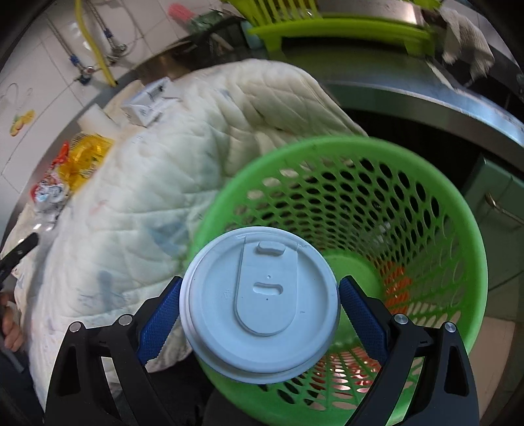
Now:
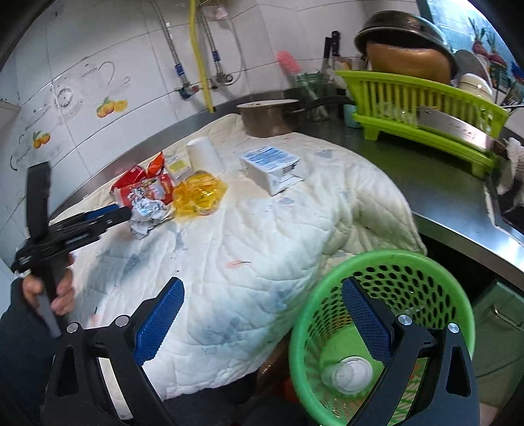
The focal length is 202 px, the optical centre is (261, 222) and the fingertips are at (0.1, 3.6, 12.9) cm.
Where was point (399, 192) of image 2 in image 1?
[299, 69]
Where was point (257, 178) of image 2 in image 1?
[135, 119]
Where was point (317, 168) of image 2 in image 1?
[194, 82]
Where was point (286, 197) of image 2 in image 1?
[159, 122]
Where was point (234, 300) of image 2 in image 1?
[94, 249]
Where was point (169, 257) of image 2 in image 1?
[64, 232]
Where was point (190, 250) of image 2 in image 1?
[75, 216]
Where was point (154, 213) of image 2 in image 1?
[53, 197]
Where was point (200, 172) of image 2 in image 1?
[81, 136]
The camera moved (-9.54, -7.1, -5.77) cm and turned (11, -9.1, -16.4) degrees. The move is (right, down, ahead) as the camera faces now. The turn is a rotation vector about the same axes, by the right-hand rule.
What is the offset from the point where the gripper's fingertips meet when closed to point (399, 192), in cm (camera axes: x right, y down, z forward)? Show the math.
Same point in image 1: (299, 69)
Lens distortion: too large to triangulate
Depth ≈ 25.3 cm
Right of the camera ≈ 21.0 cm
Down from the camera ≈ -4.7 cm
Offset = (right, down, depth) − fingertips = (21.0, -4.7, 25.3) − (0.1, 3.6, 12.9) = (20.9, -8.3, 12.4) cm
Would the fingertips close on that exact spot? no
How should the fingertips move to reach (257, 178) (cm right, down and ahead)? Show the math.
Same point in image 1: (135, 119)
Lens distortion: too large to triangulate
Depth ≈ 33.0 cm
Right of the camera = (x − centre x) × depth ÷ focal length = (257 − 261) × 33.0 ÷ 202 = -0.7 cm
Down from the camera = (y − centre y) × depth ÷ focal length = (178 − 222) × 33.0 ÷ 202 = -7.2 cm
Offset = (right, down, depth) − fingertips = (-0.7, -7.2, 33.0) − (0.1, 3.6, 12.9) = (-0.8, -10.8, 20.1) cm
Would the fingertips close on that exact spot? no
